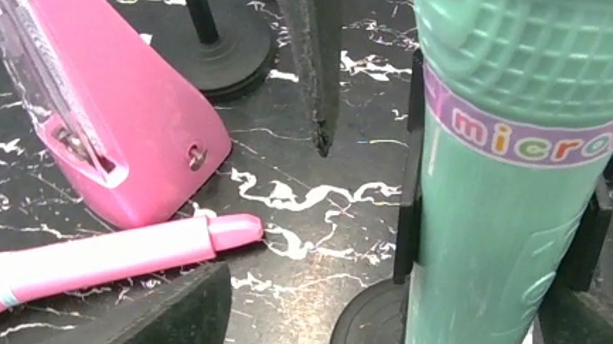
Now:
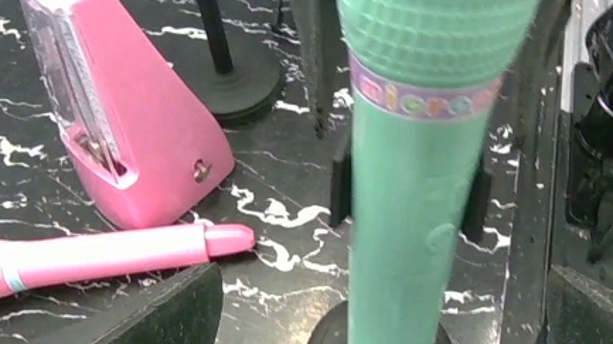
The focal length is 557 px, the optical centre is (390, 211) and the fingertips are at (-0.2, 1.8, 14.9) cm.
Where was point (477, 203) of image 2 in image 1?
[587, 245]
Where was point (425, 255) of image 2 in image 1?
[517, 309]
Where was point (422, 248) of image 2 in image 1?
[515, 303]
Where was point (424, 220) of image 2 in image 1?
[522, 275]
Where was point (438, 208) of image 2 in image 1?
[542, 261]
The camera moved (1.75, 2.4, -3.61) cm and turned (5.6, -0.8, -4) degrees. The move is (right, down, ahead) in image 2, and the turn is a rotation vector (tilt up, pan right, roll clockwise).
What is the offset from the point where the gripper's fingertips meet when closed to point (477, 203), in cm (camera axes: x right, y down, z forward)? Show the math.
Same point in image 1: (587, 245)
Lens distortion: small
Corrected for the turn = (587, 245) rotated by (-5.6, 0.8, 4) degrees = (593, 315)
Parallax in x = 593 − 477 = 116 px
Pixels from centre = 593 − 390 = 203 px
Depth = (focal length × move right − pixels from centre × move ahead) ÷ parallax = (557 × 1.75 − 203 × (-3.61)) ÷ 116 = (974.75 − (-732.83)) ÷ 116 = 1707.58 ÷ 116 = 14.7 cm
Right of the camera = (x − centre x) × depth ÷ focal length = (477 − 390) × 14.7 ÷ 557 = 2.3 cm
Down from the camera = (y − centre y) × depth ÷ focal length = (203 − 211) × 14.7 ÷ 557 = -0.2 cm
From the fingertips = (right, down, depth) − fingertips = (2.3, -0.2, 14.7) − (-0.2, 1.8, 14.9) = (2.5, -2.0, -0.2) cm
Would the fingertips close on that exact spot? maybe
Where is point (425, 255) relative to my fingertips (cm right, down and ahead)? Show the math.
Same point in image 1: (517, 309)
Lens distortion: small
Corrected for the turn = (517, 309) rotated by (-5.6, 0.8, 4) degrees = (519, 376)
Parallax in y = 376 − 255 = 121 px
Pixels from centre = 376 − 211 = 165 px
Depth = (focal length × move down − pixels from centre × move ahead) ÷ parallax = (557 × 2.4 − 165 × (-3.61)) ÷ 121 = (1336.8 − (-595.65)) ÷ 121 = 1932.45 ÷ 121 = 16.0 cm
Right of the camera = (x − centre x) × depth ÷ focal length = (425 − 390) × 16.0 ÷ 557 = 1.0 cm
Down from the camera = (y − centre y) × depth ÷ focal length = (255 − 211) × 16.0 ÷ 557 = 1.3 cm
From the fingertips = (right, down, depth) − fingertips = (1.0, 1.3, 16.0) − (-0.2, 1.8, 14.9) = (1.2, -0.5, 1.1) cm
Would the fingertips close on that exact spot? maybe
